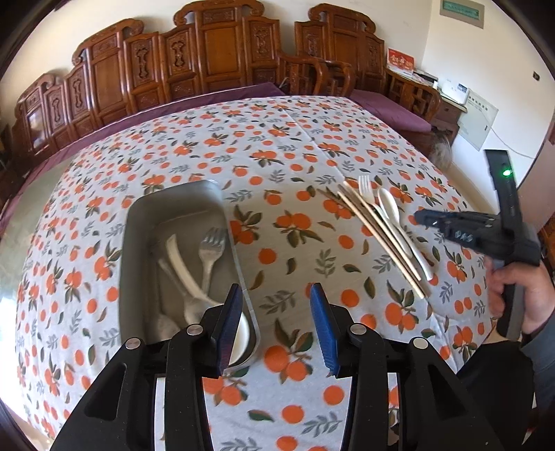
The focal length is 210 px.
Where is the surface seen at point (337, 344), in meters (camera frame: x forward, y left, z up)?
(0.073, -0.023, -0.042)

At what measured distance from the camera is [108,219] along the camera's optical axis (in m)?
0.271

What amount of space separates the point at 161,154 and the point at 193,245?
26.3cm

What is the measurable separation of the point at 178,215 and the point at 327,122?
1.384ft

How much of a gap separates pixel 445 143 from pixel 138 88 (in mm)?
2180

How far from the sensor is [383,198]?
29.2 cm

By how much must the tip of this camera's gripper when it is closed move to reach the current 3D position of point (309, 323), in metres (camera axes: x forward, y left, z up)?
(0.070, -0.032, -0.053)

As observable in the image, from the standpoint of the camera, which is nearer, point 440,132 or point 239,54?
point 239,54

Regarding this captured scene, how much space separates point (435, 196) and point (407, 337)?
294 mm

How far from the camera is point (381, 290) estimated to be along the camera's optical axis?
0.222 meters

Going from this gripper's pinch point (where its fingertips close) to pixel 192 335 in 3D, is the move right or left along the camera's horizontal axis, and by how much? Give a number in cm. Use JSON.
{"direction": "left", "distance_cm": 3.3}

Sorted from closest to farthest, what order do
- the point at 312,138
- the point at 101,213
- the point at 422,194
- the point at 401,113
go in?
1. the point at 101,213
2. the point at 422,194
3. the point at 312,138
4. the point at 401,113

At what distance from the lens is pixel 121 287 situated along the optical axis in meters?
0.159

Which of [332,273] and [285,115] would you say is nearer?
[332,273]

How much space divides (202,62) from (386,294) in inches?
52.35

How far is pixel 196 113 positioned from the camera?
19.99 inches

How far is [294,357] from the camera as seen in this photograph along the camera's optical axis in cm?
18.0

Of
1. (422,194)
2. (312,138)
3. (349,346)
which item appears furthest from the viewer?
(312,138)

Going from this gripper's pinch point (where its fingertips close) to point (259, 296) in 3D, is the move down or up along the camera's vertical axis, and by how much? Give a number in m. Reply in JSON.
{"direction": "down", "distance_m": 0.029}

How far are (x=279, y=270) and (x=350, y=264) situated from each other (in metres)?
0.086

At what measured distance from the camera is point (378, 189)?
1.071ft

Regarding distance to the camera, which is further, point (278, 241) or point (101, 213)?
point (101, 213)

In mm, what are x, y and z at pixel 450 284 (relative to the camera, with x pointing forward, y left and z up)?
(222, -246, -69)

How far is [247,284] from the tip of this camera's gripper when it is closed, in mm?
100

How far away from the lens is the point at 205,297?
195 mm

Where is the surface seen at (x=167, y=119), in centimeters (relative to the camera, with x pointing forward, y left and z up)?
(49.8, 32.1, 34.3)

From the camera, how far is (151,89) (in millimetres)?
841
